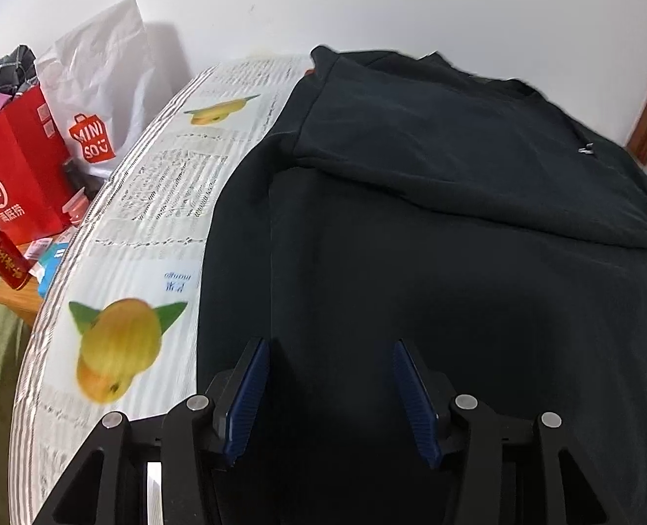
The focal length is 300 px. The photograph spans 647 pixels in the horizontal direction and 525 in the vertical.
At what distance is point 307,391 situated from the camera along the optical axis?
113 millimetres

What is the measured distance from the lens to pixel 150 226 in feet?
0.55

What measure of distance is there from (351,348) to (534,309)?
0.330 ft

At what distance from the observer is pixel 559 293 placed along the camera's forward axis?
0.13 m

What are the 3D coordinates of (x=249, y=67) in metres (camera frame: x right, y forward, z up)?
(-0.103, 0.338, 0.266)

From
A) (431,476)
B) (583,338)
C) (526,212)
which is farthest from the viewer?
(526,212)

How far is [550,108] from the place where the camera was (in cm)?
32.3

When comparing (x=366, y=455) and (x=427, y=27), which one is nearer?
(x=366, y=455)

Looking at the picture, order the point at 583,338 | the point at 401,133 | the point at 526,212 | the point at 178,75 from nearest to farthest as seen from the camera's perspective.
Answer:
1. the point at 583,338
2. the point at 526,212
3. the point at 401,133
4. the point at 178,75

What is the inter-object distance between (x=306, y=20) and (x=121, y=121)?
31.3 cm

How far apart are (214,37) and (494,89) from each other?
0.43 m

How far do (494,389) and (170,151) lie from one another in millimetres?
277

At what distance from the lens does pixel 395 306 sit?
0.14 meters

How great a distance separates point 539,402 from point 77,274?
0.27 m

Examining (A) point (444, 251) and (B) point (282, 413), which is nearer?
(B) point (282, 413)

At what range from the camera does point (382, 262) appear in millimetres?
148

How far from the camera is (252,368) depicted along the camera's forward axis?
0.311 ft

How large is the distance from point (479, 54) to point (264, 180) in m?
0.44

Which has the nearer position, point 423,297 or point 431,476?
point 431,476

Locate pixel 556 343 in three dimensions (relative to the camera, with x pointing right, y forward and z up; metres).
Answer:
(0.121, 0.118, -0.042)

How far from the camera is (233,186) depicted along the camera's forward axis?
0.17 meters

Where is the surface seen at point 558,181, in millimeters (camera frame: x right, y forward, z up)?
(228, 217, 80)

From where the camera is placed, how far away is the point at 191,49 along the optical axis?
36.0 cm
